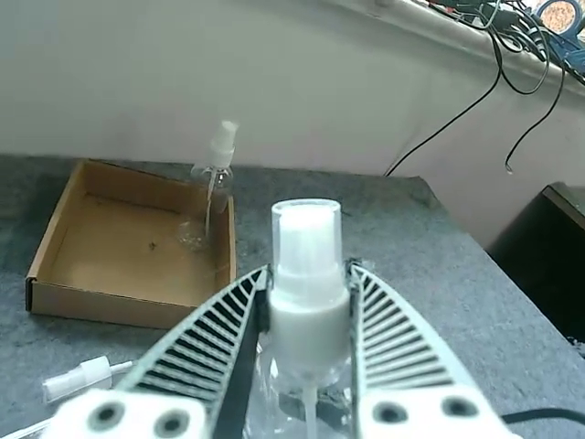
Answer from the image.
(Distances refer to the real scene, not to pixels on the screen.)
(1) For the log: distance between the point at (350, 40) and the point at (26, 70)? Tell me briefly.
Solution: 35.0 cm
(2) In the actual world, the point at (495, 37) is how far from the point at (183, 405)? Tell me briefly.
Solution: ~68.5 cm
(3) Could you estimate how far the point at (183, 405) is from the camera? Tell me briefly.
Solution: The point at (183, 405) sits about 7.7 cm away.
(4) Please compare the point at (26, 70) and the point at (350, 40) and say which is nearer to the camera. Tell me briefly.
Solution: The point at (26, 70), I think.
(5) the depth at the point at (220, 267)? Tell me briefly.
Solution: About 39.7 cm.
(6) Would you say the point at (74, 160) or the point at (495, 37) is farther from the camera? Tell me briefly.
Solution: The point at (495, 37) is the farther one.
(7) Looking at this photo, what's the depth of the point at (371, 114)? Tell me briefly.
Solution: The camera is 62.0 cm from the point at (371, 114).
